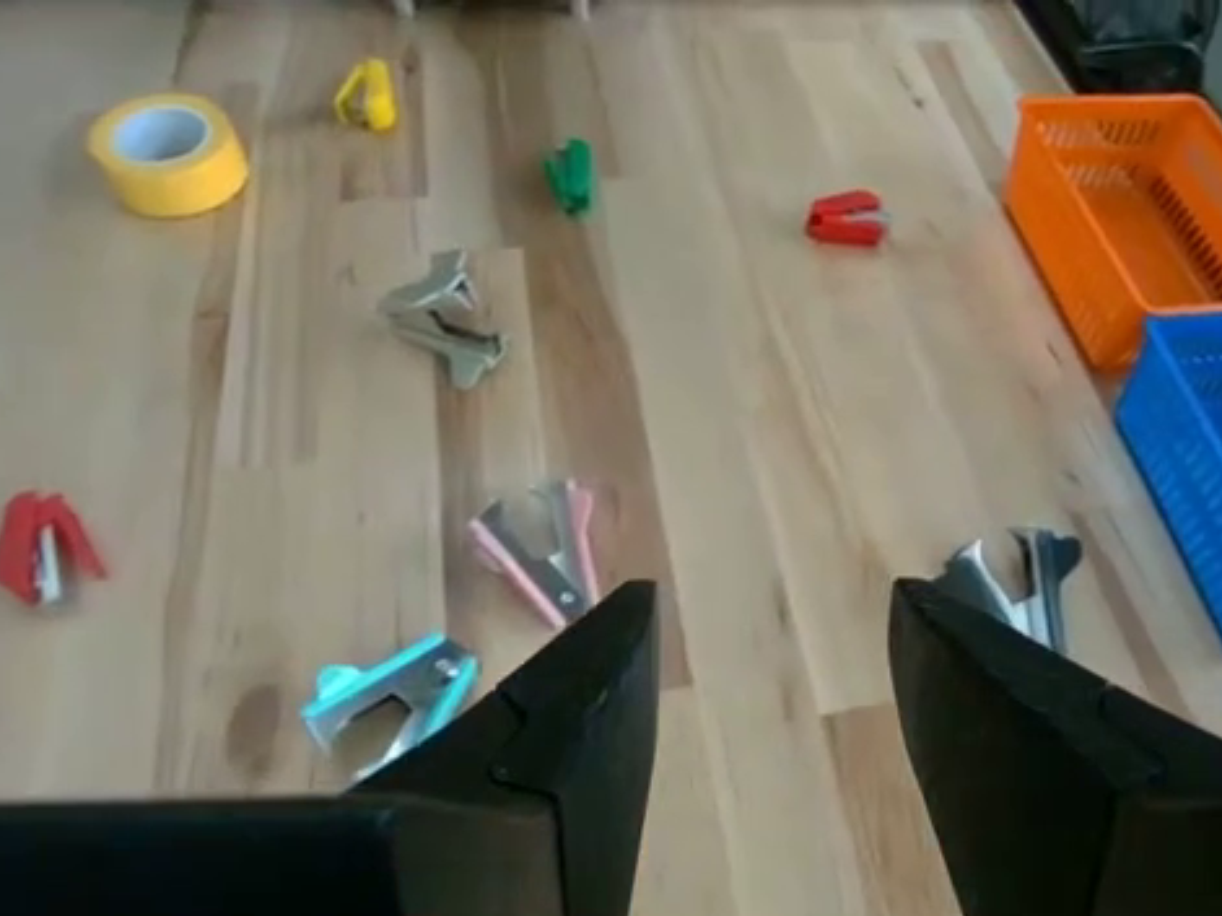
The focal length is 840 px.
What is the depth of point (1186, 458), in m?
0.35
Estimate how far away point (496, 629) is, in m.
0.32
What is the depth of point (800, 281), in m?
0.43
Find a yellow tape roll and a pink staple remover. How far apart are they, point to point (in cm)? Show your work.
Yellow tape roll: pixel (162, 144), depth ~ 40.8 cm
Pink staple remover: pixel (553, 579), depth ~ 31.5 cm
Gap across the image ~ 29.1 cm
Depth gap = 40.8 - 31.5 = 9.3 cm
Distance = sqrt(gap across the image**2 + depth gap**2) = sqrt(29.1**2 + 9.3**2) = 30.5 cm
